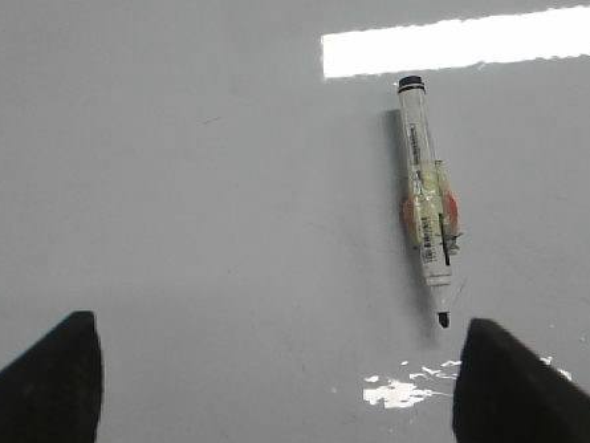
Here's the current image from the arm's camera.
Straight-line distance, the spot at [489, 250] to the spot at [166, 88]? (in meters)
0.212 metres
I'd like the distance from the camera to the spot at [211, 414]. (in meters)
0.359 metres
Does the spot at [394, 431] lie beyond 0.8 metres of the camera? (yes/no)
no
